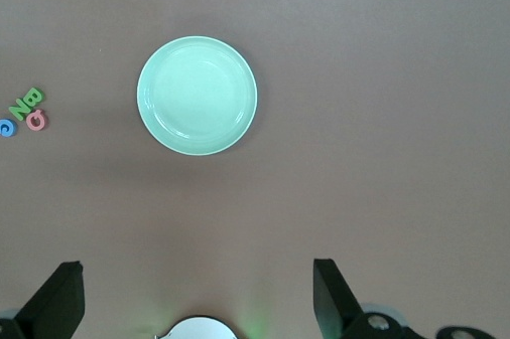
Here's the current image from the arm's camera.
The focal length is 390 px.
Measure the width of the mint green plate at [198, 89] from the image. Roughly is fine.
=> ~8in
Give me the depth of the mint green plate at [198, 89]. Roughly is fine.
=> ~26in
